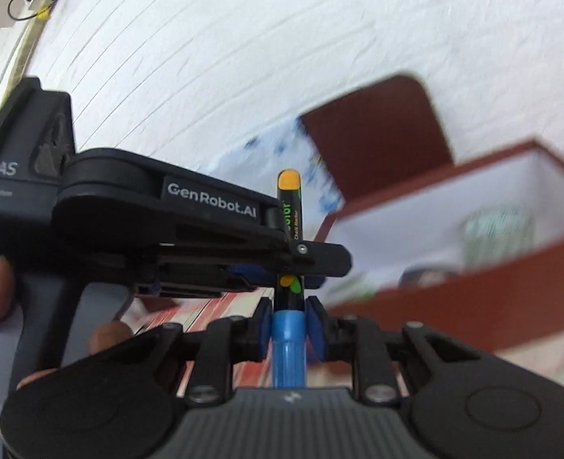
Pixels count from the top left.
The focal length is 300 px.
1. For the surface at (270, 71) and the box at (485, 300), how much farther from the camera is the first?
Roughly 0.305 meters farther from the camera.
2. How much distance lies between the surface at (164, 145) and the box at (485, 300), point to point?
Somewhere around 0.599 meters.
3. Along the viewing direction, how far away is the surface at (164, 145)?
Roughly 0.571 meters.
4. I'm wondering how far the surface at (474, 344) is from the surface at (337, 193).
roughly 0.347 meters
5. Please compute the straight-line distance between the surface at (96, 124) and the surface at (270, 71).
0.458 meters
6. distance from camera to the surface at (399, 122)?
Its depth is about 0.418 meters.
